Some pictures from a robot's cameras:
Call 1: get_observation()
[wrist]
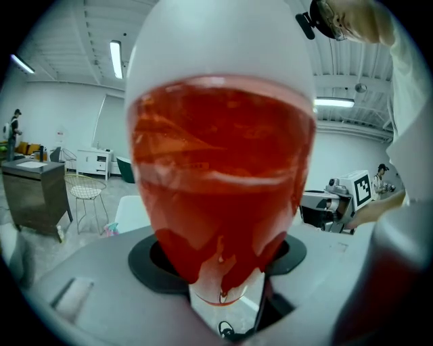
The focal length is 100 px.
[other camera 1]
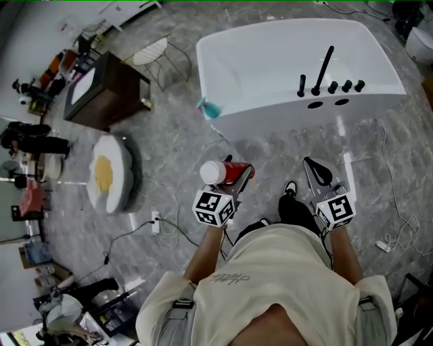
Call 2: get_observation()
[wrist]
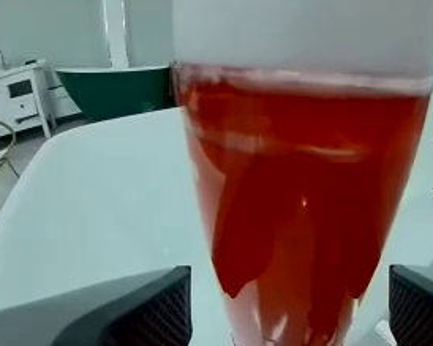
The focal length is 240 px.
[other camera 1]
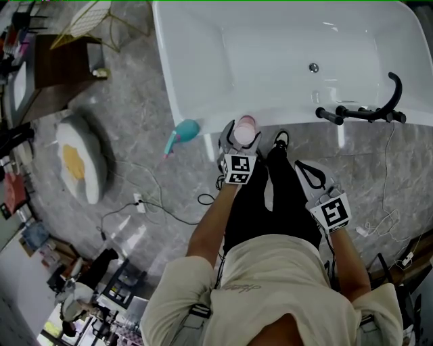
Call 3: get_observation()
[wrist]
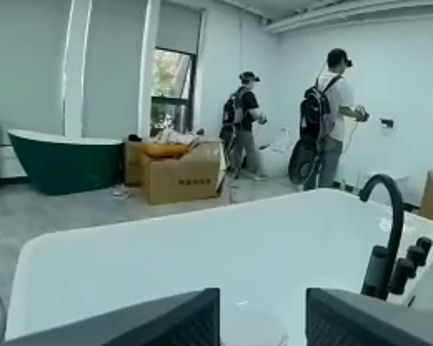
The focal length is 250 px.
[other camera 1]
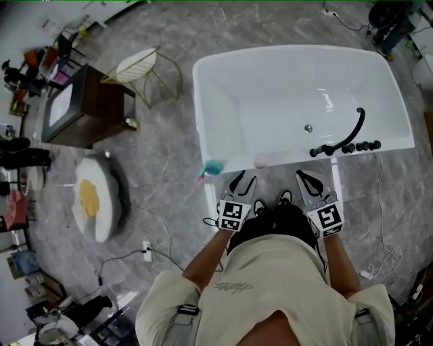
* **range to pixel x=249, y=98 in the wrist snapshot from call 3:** 3.37 m
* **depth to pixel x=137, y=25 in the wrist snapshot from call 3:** 3.11 m
